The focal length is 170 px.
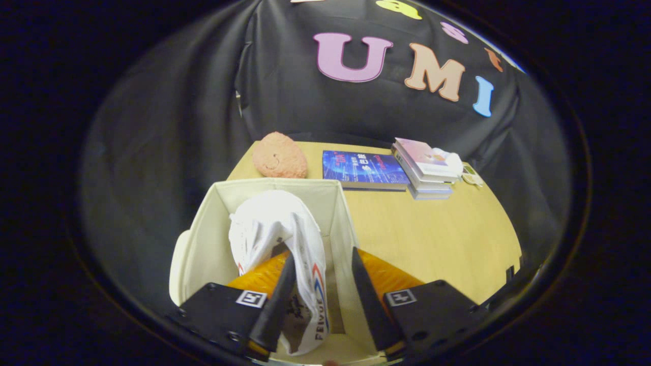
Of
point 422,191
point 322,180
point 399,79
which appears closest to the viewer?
point 322,180

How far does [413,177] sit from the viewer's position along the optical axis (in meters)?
0.47

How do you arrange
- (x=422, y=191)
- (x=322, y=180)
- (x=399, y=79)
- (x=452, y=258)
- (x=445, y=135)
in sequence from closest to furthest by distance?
(x=322, y=180) → (x=452, y=258) → (x=422, y=191) → (x=399, y=79) → (x=445, y=135)

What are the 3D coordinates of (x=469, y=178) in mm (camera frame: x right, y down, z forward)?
(650, -59, 570)

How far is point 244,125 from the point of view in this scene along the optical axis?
617 millimetres

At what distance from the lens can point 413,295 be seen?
0.06 m

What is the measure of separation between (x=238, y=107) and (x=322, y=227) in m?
0.65

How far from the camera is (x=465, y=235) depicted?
1.160 feet

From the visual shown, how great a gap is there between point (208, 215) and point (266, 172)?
0.24 m

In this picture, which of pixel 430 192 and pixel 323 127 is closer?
pixel 430 192

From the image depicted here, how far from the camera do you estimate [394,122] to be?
0.66 meters

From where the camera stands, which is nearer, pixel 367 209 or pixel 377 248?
pixel 377 248

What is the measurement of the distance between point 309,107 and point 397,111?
1.264 ft

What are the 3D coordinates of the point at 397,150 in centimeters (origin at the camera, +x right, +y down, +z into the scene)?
(25.0, -16.1, 55.9)

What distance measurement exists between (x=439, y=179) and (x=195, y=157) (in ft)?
2.85

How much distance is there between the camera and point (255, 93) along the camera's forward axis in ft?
1.74

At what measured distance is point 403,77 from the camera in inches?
19.46

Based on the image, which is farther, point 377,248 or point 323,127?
point 323,127

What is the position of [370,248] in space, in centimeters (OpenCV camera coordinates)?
(8.8, 14.6, 32.9)

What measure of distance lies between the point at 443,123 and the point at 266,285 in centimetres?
93.9

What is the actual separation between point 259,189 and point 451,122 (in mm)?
920

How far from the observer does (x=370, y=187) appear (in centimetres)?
46.4

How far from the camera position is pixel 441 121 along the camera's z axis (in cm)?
62.6
